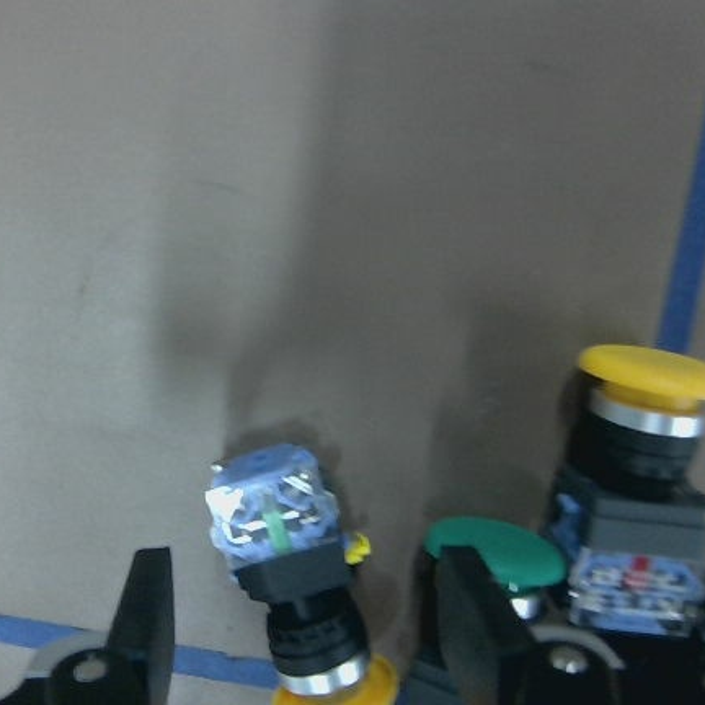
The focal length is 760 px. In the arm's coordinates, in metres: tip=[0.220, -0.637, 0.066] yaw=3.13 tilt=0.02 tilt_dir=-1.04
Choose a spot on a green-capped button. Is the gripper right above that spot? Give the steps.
Green-capped button: pixel (524, 562)
Spot straight below the gripper: (292, 504)
Error right in the image ~ 0.064 m
Error up in the image ~ -0.016 m
Image right, in the arm's axes = (cos(yaw), sin(yaw)) = (cos(3.13), sin(3.13)) = (-1.000, 0.012)
Image up, in the arm's axes = (-sin(yaw), cos(yaw)) = (-0.012, -1.000)
Move = error right * image right + error up * image up = 0.064 * (-1.000, 0.012) + (-0.016) * (-0.012, -1.000) = (-0.064, 0.017) m
New position = tip + move = (0.220, -0.637) + (-0.064, 0.017) = (0.156, -0.620) m
Length of the move = sqrt((-0.064)**2 + 0.017**2) = 0.066 m
Lined up (within 0.02 m)? 0.066 >= 0.02, so no
